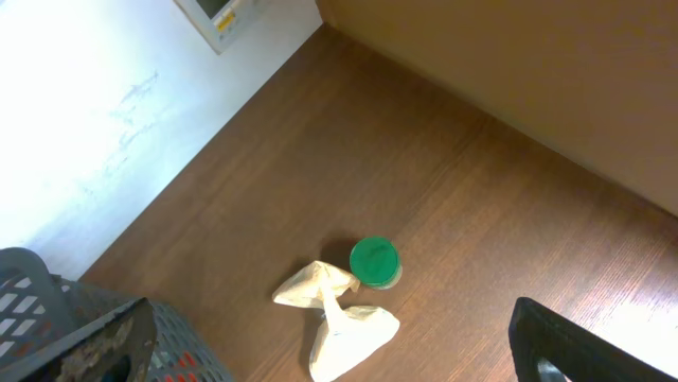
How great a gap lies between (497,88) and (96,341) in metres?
0.576

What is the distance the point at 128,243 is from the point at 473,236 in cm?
63.5

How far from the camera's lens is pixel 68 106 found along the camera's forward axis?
0.483 m

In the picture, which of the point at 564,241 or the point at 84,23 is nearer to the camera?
the point at 84,23

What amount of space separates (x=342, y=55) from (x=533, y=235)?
0.485 metres

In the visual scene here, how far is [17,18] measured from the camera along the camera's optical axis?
0.393 meters

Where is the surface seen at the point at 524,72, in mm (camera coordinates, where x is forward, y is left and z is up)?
(464, -257, 159)

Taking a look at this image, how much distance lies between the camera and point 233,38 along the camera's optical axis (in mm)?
601

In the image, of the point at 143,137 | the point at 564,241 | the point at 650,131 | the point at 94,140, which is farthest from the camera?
the point at 143,137

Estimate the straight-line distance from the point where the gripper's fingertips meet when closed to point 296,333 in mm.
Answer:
484

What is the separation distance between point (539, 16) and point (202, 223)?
0.606 meters

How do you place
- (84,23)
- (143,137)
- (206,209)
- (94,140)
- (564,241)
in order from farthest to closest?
1. (206,209)
2. (143,137)
3. (94,140)
4. (564,241)
5. (84,23)

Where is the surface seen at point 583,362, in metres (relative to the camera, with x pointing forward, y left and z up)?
(0.067, -0.049, -0.034)

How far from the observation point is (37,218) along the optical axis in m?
0.546

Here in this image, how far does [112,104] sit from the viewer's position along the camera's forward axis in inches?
20.72

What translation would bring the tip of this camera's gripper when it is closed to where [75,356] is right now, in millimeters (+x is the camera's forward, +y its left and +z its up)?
(-28, 51, 2)

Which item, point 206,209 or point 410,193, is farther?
point 206,209

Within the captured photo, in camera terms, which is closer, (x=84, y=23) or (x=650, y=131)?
(x=650, y=131)

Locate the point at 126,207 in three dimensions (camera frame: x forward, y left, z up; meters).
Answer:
(0.659, 0.404, -0.034)

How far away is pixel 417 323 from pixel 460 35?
0.422m

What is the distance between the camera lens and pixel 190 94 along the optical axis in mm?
612

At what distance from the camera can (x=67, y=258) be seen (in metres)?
0.631

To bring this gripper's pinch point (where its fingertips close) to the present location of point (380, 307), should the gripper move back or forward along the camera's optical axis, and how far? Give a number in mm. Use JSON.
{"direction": "forward", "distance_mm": 424}

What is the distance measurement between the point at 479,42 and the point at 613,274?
366mm

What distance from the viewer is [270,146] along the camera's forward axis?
0.669 meters

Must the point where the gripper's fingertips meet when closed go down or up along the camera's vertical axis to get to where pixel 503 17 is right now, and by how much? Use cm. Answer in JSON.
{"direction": "up", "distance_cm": 24.7}

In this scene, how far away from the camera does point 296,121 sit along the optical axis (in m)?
0.676
